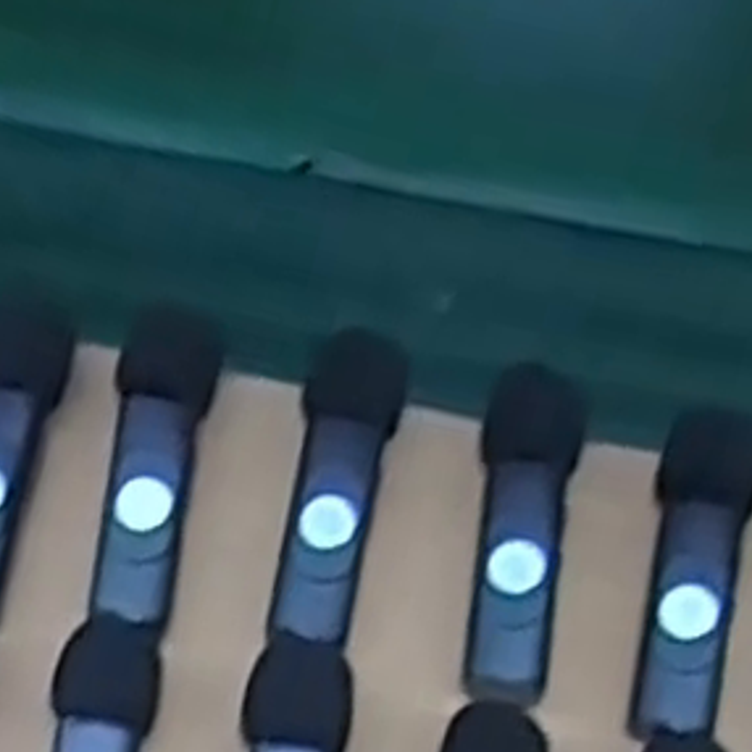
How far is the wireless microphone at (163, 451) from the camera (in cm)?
33.3
